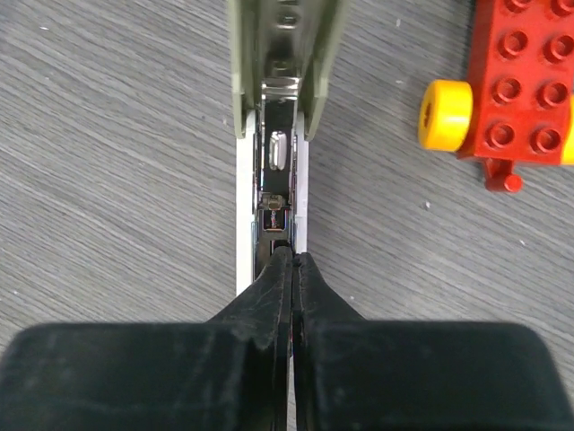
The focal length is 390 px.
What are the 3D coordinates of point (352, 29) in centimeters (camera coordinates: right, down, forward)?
(2.8, -8.0, 16.5)

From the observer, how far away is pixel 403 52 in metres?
0.16

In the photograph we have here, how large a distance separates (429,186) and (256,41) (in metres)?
0.10

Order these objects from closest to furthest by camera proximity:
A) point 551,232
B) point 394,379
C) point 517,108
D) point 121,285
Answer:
point 394,379 → point 517,108 → point 551,232 → point 121,285

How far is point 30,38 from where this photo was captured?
0.18 metres

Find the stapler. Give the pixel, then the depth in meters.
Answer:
(274,162), 0.136 meters

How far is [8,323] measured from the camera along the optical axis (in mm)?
190

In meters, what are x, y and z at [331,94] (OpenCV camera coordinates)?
(0.019, -0.052, 0.168)

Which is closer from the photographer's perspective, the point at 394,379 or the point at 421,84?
the point at 394,379

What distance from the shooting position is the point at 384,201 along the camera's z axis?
169 millimetres

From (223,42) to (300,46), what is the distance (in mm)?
70

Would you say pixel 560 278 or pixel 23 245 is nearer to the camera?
pixel 560 278

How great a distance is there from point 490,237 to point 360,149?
0.07 meters

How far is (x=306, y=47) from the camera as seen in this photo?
11.5 centimetres

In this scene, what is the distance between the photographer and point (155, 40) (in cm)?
17.4

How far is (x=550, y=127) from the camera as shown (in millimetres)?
131

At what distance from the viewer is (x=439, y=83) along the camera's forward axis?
14.5 centimetres

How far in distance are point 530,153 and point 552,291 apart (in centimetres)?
7.0
